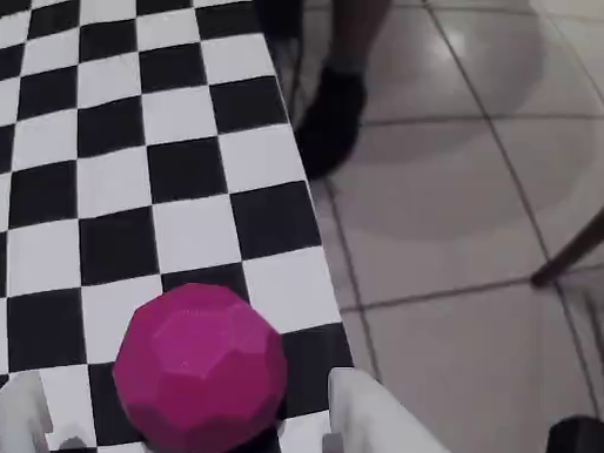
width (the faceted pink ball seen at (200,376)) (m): 0.033
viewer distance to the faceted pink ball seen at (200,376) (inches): 4.4
